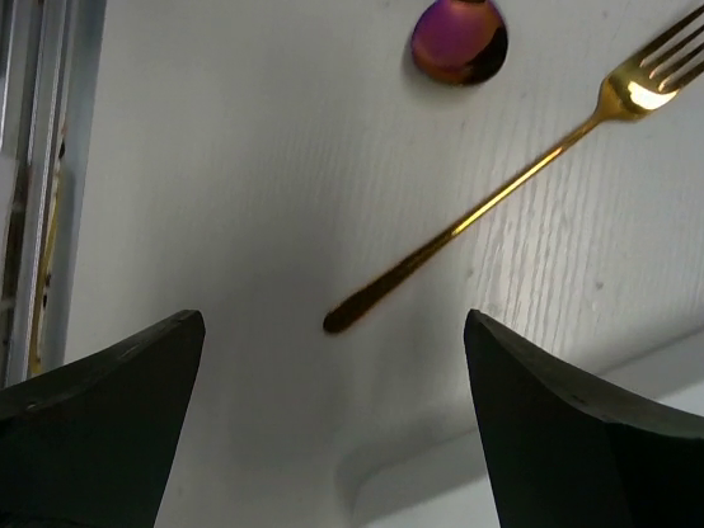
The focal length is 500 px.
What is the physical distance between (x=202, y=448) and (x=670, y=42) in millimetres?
277

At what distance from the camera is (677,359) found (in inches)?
7.75

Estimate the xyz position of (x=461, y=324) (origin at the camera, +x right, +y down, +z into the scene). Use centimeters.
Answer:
(4.9, 2.7, 22.2)

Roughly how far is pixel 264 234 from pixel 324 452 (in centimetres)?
10.6

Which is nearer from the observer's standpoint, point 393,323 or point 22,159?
point 393,323

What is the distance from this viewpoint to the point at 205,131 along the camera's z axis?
0.769 feet

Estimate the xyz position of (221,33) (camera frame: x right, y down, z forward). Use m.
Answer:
(-0.061, -0.107, 0.231)

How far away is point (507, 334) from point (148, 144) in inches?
7.66

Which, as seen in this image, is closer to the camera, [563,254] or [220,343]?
[563,254]

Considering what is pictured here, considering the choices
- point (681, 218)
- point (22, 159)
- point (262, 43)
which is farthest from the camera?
point (22, 159)

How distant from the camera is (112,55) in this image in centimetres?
23.9

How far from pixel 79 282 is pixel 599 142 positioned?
251mm

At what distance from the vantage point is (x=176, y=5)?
23.4 cm

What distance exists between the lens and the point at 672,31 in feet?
0.67

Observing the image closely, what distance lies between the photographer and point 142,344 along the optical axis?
0.11 m

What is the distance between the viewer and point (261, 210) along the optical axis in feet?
0.76

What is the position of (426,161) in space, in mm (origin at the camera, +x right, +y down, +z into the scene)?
(33, -45, 221)

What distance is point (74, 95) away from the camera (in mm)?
253

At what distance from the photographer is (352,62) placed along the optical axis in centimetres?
22.3

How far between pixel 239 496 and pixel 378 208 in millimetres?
154

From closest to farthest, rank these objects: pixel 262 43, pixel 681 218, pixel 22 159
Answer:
pixel 681 218 → pixel 262 43 → pixel 22 159

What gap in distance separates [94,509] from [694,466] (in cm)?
9.3
